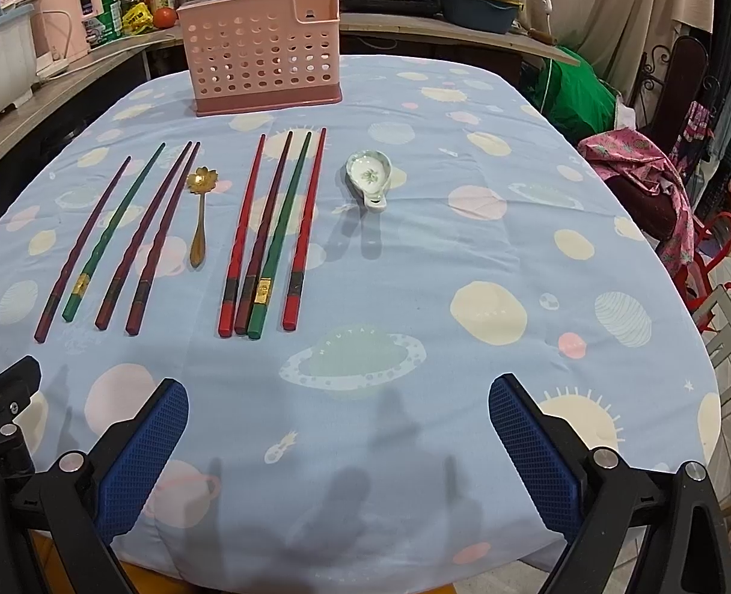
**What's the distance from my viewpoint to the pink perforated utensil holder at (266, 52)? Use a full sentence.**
Seen from the camera, the pink perforated utensil holder at (266, 52) lies at a depth of 34.4 cm.

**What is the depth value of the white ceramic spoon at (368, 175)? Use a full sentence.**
From the viewpoint of this photo, the white ceramic spoon at (368, 175) is 29.8 cm away.

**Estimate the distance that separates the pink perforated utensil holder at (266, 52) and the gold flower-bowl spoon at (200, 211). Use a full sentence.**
The distance separating the pink perforated utensil holder at (266, 52) and the gold flower-bowl spoon at (200, 211) is roughly 22.3 cm.

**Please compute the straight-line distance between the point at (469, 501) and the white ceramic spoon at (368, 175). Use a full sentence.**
The white ceramic spoon at (368, 175) lies at a distance from the point at (469, 501) of about 24.9 cm.

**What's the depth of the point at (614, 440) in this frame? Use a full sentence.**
The point at (614, 440) sits 16.1 cm from the camera.

